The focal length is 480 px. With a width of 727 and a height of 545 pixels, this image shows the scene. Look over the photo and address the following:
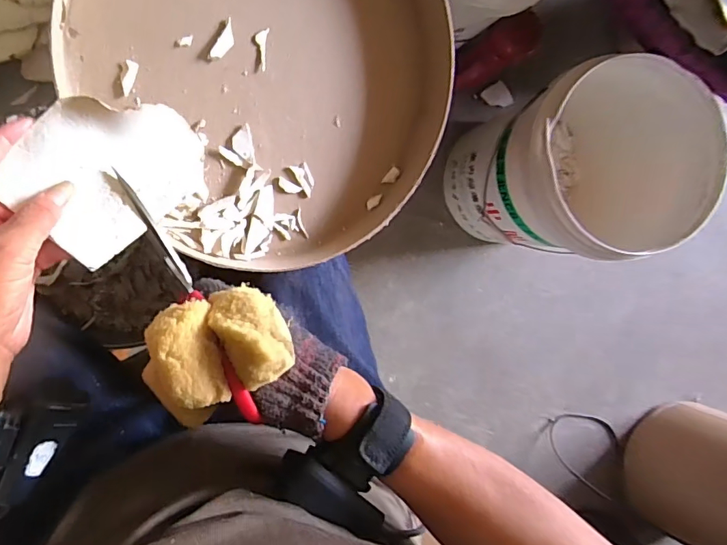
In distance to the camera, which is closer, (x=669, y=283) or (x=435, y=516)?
(x=435, y=516)

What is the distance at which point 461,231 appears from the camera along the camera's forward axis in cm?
101.6

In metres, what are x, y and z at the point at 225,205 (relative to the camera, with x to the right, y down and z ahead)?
(-0.117, -0.056, 0.381)

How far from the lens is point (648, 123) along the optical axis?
0.893 meters

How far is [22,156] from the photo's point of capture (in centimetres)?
26.0

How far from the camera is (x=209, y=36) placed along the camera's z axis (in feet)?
1.130

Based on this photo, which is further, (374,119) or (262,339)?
(374,119)

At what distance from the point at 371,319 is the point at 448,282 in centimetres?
18.6

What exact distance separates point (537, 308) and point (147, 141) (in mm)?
970

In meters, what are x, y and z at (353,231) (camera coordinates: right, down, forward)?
(-0.013, -0.038, 0.441)

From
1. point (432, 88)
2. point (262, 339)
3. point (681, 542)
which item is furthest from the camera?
point (681, 542)

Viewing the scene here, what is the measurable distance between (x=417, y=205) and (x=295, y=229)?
1.921 feet

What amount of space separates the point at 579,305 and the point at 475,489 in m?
0.899

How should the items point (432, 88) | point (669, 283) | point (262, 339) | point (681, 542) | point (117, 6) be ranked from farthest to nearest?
1. point (669, 283)
2. point (681, 542)
3. point (432, 88)
4. point (117, 6)
5. point (262, 339)

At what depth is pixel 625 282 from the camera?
1166 mm

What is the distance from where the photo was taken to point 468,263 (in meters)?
1.045

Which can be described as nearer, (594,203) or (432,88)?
(432,88)

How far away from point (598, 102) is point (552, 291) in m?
0.389

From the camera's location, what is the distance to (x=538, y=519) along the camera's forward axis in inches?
12.08

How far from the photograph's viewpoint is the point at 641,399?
112.0cm

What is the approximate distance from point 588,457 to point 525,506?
88.4 cm

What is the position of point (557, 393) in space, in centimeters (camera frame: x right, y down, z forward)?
(38.2, 24.4, 107.1)

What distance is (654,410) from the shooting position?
1136 mm
